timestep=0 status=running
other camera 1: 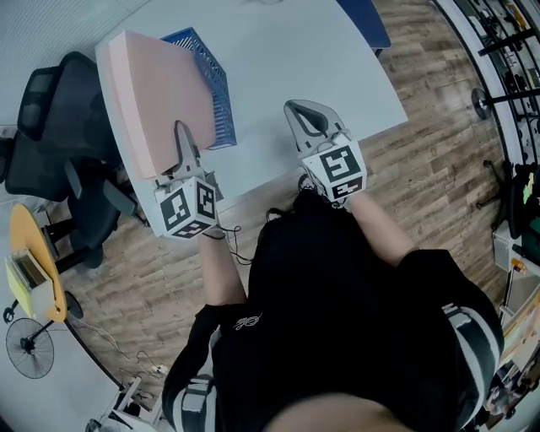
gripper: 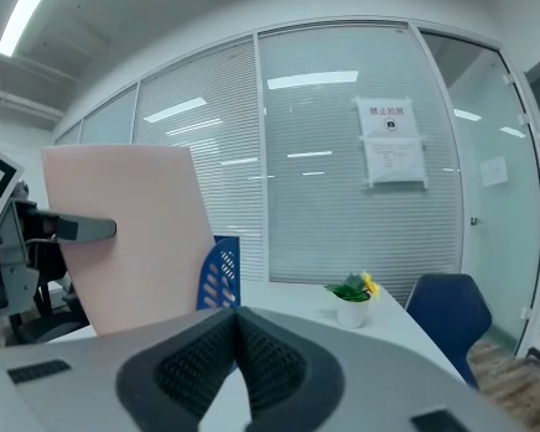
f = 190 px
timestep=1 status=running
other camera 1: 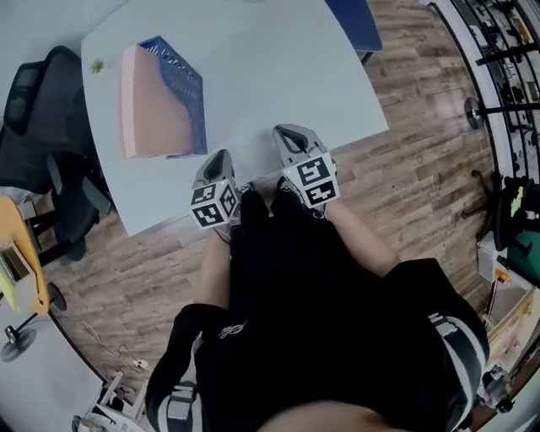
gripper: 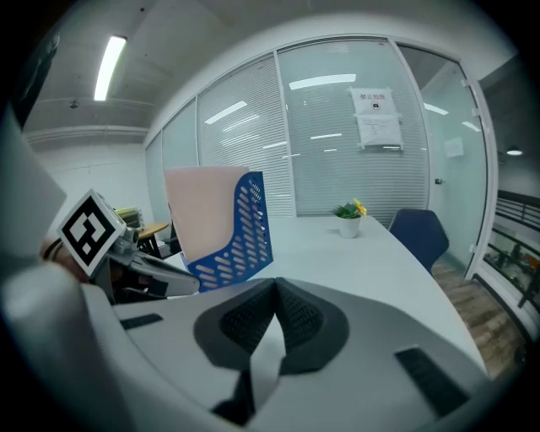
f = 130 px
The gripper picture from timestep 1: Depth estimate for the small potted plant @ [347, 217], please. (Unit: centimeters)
51.3 cm
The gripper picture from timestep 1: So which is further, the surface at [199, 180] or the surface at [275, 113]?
the surface at [275, 113]
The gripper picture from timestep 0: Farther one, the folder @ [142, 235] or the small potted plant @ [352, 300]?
the small potted plant
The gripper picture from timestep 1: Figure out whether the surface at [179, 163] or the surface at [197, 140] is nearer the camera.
the surface at [197, 140]
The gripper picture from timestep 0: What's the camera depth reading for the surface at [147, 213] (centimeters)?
22.0 cm
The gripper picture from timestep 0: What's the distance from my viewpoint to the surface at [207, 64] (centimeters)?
108.4 cm
